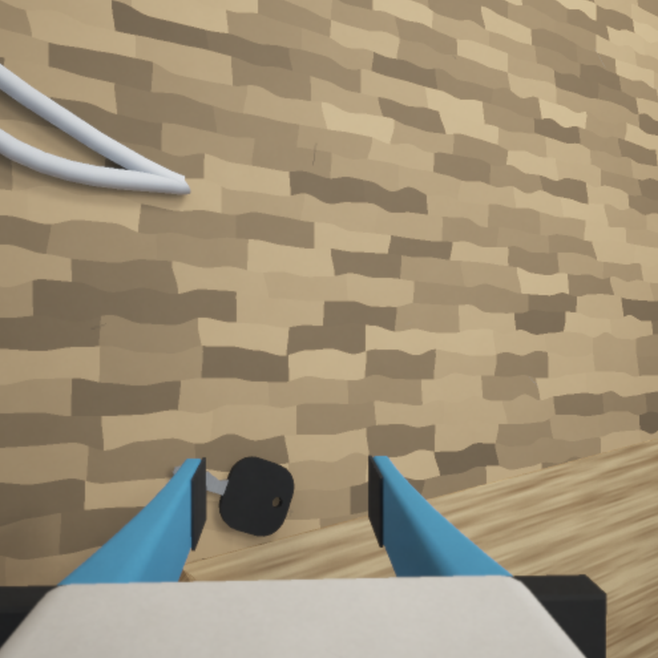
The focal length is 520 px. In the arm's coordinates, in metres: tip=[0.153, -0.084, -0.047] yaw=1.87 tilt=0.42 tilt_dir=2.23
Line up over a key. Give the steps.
Key: pixel (253, 495)
Where the gripper would land: (232, 459)
Error right in the image ~ 0.007 m
Error up in the image ~ -0.013 m
Image right, in the arm's axes = (cos(yaw), sin(yaw)) = (cos(1.87), sin(1.87)) = (-0.295, 0.956)
Image up, in the arm's axes = (-sin(yaw), cos(yaw)) = (-0.956, -0.295)
Move = error right * image right + error up * image up = 0.007 * (-0.295, 0.956) + (-0.013) * (-0.956, -0.295) = (0.010, 0.011) m
Goal = tip + move = (0.153, -0.084) + (0.010, 0.011) = (0.163, -0.073) m
Distance to move = sqrt(0.010**2 + 0.011**2) = 0.015 m
Lined up already (within 0.02 m)? 0.015 < 0.02, so yes
